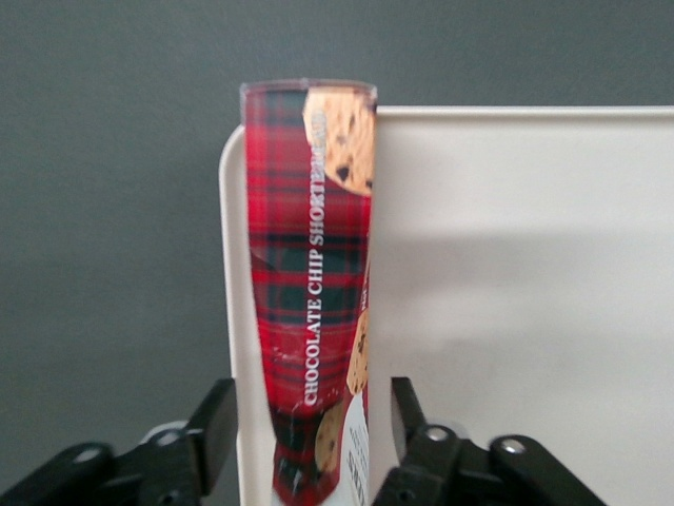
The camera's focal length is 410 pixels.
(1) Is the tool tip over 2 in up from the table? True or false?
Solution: false
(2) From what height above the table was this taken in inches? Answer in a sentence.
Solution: It's 7.0 in up.
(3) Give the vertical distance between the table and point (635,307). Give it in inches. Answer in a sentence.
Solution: It's 0.0 in up.
